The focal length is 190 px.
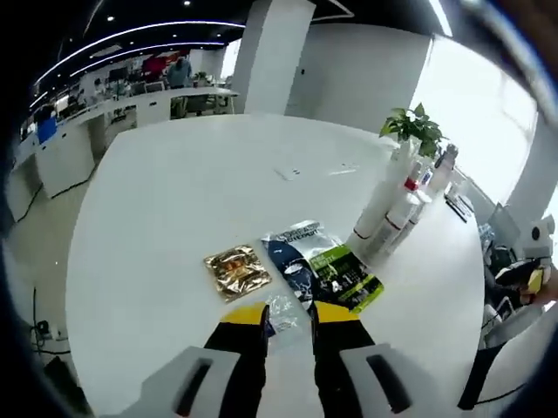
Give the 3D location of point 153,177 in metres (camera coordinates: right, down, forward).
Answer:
(-0.262, -0.087, 0.286)

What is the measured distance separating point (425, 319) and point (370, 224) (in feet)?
0.597

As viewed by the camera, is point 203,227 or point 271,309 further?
point 203,227

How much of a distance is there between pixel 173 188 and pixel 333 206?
11.60 inches

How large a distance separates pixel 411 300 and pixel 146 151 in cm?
65.4

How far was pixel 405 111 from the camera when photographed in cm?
82.6

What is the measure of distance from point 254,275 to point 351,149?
0.688m

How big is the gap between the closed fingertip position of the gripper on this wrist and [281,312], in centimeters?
7.1

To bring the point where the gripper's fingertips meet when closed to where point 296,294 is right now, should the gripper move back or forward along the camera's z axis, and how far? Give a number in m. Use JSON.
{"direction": "forward", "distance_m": 0.069}

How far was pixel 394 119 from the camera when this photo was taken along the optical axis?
807 mm

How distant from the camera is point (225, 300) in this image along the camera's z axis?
6.77 inches

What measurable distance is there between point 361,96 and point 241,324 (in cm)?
285.8

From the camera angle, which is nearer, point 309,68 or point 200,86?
point 200,86

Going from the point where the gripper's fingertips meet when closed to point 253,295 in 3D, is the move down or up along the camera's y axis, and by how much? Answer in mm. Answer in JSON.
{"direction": "down", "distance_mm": 30}

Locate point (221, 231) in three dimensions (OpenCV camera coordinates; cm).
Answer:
(-8.9, 1.4, 23.7)

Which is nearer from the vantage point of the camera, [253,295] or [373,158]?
[253,295]

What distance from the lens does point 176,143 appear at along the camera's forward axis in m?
0.409

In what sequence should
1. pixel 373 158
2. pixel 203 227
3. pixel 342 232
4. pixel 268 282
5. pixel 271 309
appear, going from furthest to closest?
pixel 373 158 → pixel 342 232 → pixel 203 227 → pixel 268 282 → pixel 271 309

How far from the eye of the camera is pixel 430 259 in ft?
0.985

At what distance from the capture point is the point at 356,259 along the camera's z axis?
250 mm

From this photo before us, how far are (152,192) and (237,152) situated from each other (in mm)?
232

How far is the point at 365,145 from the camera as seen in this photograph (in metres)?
0.846

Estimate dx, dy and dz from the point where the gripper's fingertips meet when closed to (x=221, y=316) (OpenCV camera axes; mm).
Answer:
(-63, 45, 34)

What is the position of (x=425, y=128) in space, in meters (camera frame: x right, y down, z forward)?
(0.730, -0.488, 0.670)

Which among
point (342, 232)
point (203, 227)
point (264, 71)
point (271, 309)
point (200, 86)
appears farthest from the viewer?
point (200, 86)

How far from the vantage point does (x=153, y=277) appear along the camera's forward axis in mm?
162

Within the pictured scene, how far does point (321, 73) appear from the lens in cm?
225.9
